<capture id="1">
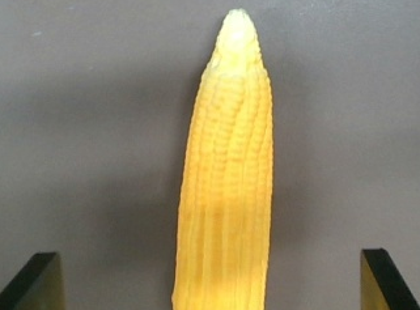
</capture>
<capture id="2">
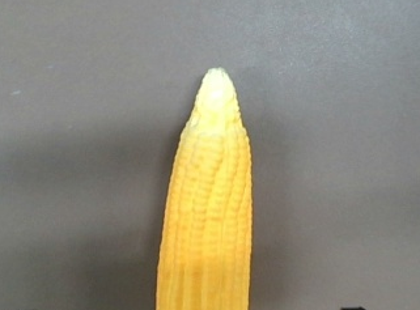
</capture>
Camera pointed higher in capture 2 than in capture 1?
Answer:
Yes.
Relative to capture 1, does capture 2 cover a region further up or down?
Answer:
Up.
